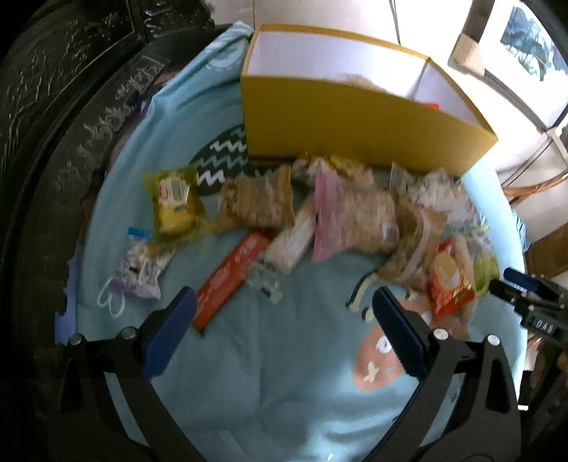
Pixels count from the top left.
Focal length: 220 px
Let me know the depth of point <137, 257>. Give it in centimeters. A rough figure will do. 19
How much more distant from the viewpoint is point <342, 58> than point <360, 253> in centimeters? A rough figure will do. 8
From the camera, how far is point <188, 344> in centimeters? A rough figure will do. 17
Point <367, 150> and point <204, 310>: which of them is farther from the lens? point <367, 150>
Estimate the camera's range to point <262, 264>. Give it in centimeters. A rough figure will do. 20
